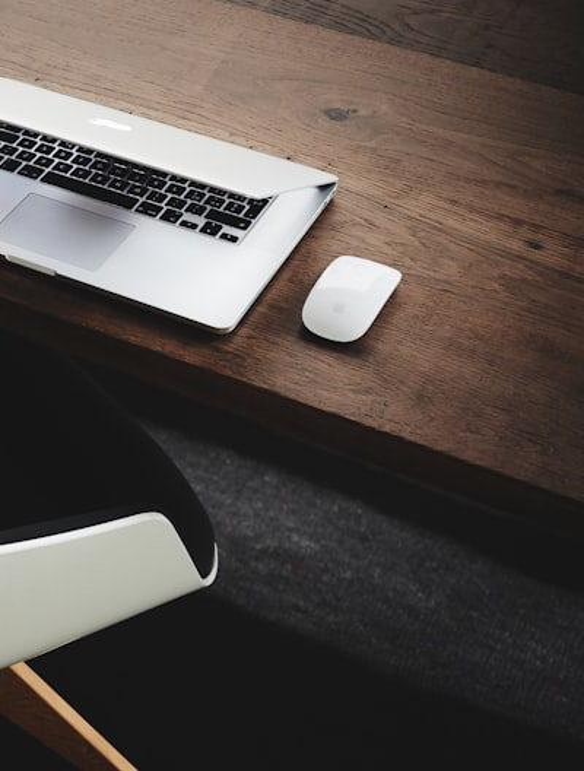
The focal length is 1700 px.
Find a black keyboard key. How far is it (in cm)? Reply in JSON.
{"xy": [91, 190], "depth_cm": 161.6}
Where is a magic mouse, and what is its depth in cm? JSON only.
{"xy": [348, 298], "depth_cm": 151.0}
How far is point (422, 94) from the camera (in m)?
1.755
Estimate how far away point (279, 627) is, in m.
2.133
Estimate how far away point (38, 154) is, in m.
1.656
